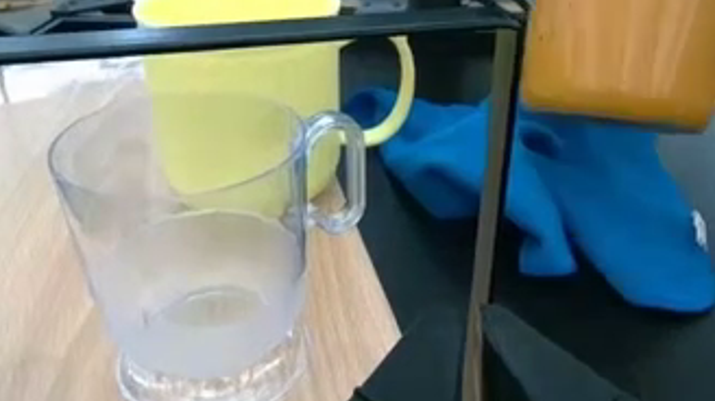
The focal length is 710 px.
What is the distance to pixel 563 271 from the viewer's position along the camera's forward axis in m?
0.353

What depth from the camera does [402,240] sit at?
15.65 inches

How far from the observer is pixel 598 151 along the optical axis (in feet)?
1.472

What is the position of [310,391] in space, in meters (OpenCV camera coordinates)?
(-0.016, 0.065, 0.242)

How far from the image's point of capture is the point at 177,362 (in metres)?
0.224

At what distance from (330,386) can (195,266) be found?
7.0 centimetres

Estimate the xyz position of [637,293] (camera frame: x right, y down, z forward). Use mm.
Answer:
(138, 46, 339)

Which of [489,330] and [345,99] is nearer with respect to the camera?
[489,330]

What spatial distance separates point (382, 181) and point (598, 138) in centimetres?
14.5

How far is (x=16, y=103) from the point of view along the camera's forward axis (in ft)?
1.541

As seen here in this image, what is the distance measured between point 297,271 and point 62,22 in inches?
23.79

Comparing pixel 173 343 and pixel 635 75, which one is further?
pixel 635 75

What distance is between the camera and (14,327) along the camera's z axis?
27.7 cm

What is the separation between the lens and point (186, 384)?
0.232 m

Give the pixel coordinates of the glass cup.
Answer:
(212, 266)

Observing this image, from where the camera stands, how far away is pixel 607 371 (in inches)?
11.94

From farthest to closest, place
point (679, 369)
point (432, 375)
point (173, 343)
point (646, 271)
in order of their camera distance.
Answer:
point (646, 271), point (679, 369), point (173, 343), point (432, 375)

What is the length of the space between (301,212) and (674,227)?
9.77 inches
